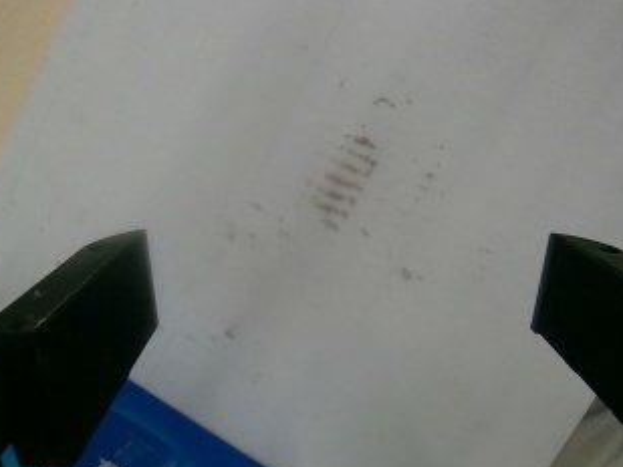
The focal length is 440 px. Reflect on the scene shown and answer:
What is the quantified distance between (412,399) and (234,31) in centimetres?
31.3

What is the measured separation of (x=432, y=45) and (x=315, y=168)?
0.123m

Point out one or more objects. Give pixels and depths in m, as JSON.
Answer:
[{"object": "white sheet", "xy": [496, 115], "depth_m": 0.319}]

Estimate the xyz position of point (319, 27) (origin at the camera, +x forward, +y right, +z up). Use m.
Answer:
(0.330, 0.006, 0.156)

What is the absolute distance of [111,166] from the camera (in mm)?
349

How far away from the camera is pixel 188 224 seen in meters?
0.344

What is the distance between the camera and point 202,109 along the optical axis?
34.0cm

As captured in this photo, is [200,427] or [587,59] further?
[200,427]

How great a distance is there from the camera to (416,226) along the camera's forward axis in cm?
32.7

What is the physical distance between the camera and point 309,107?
0.332 meters

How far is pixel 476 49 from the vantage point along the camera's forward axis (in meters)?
0.319

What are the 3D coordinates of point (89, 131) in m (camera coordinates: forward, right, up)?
(0.350, -0.180, 0.083)

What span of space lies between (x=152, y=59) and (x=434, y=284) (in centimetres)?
28.0

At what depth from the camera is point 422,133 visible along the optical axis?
0.324 meters

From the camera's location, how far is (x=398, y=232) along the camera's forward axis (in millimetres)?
328

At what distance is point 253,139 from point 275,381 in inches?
7.43

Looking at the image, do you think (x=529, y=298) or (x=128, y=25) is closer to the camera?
(x=529, y=298)
